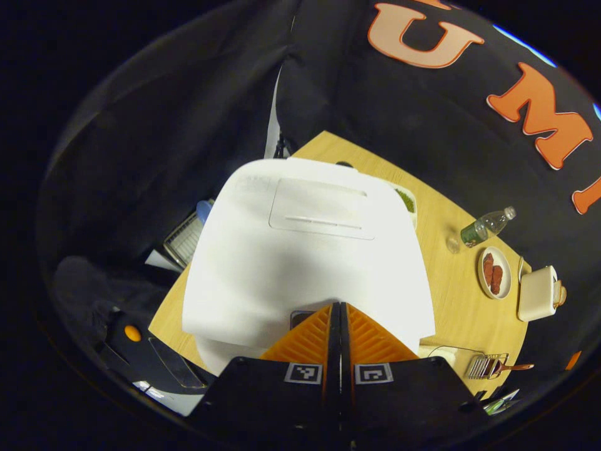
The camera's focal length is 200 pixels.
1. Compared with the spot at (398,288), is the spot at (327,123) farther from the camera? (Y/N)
Y
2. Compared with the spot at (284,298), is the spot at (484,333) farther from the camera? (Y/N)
Y
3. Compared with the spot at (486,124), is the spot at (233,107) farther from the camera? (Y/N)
Y
